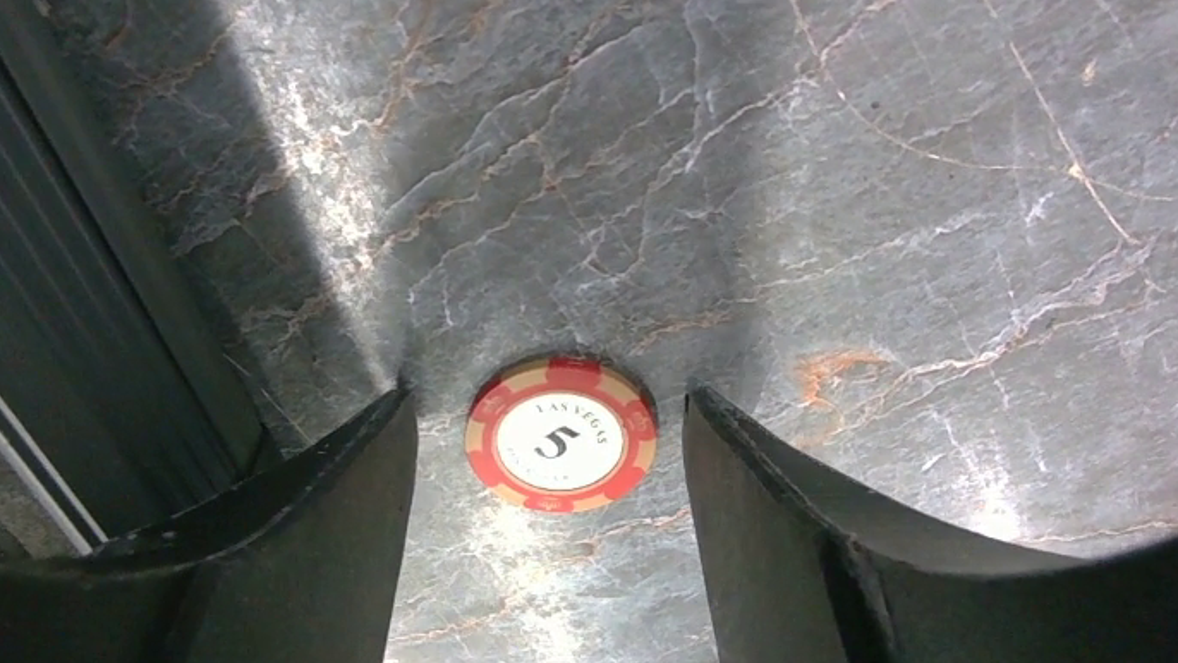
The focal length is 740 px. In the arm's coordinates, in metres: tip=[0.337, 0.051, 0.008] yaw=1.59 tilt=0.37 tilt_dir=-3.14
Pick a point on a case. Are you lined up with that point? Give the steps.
Case: pixel (4, 248)
Going straight down, the gripper lands at: (548, 401)
Offset right in the image: about -0.067 m
Offset up in the image: about 0.051 m
Image right, in the arm's axes = (cos(yaw), sin(yaw)) = (cos(1.59), sin(1.59)) = (-0.019, 1.000)
Image up, in the arm's axes = (-sin(yaw), cos(yaw)) = (-1.000, -0.019)
Move = offset right * image right + offset up * image up = -0.067 * (-0.019, 1.000) + 0.051 * (-1.000, -0.019) = (-0.050, -0.068) m
New position = tip + move = (0.337, 0.051) + (-0.050, -0.068) = (0.287, -0.017) m
Length of the move = sqrt((-0.050)^2 + (-0.068)^2) = 0.084 m
Lined up (within 0.02 m)? 0.084 >= 0.02, so no
